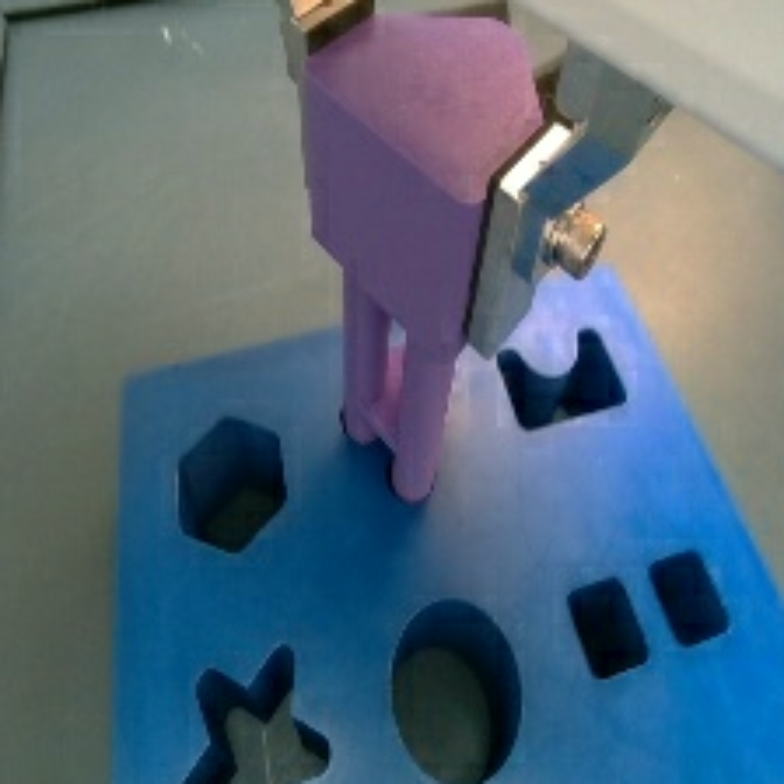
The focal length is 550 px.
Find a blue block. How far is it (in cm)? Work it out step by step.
Position in the image: (596, 568)
Edges: (120, 530), (743, 530)
Size in the image = 743 - 120 = 623 px
Physical size ≈ 23.0 cm
Depth = focal length · physical size / size in the image = 550 · 23.0 / 623 = 20.3 cm
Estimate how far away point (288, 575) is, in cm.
19.0
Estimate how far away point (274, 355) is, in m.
0.232
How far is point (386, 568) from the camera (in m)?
0.192
